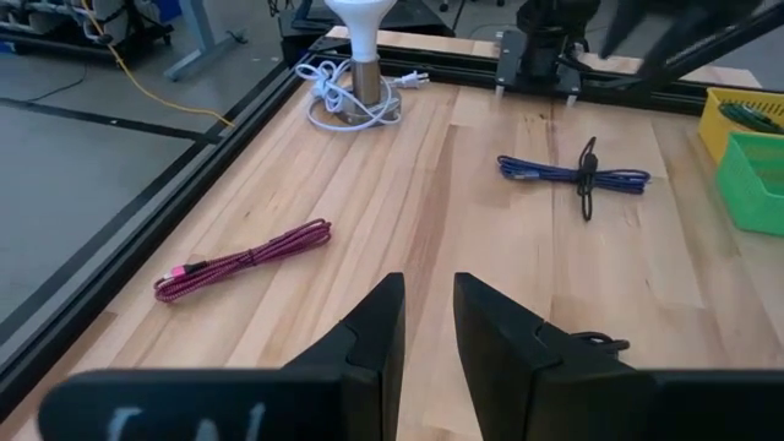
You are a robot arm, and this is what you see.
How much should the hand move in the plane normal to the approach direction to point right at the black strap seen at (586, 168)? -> right: 0.214 m and down: 0.042 m
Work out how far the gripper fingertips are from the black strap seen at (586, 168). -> roughly 0.425 m
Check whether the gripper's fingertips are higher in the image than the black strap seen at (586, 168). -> no
